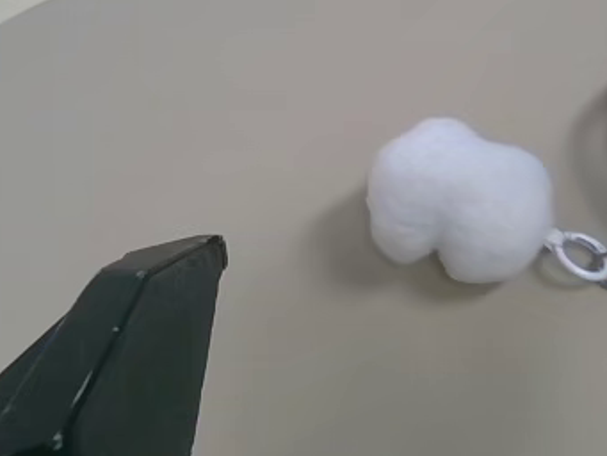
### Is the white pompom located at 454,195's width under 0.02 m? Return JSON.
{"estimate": false}

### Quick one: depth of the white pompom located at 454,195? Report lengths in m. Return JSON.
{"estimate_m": 0.229}

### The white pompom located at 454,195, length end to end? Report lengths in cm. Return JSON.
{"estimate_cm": 6.3}

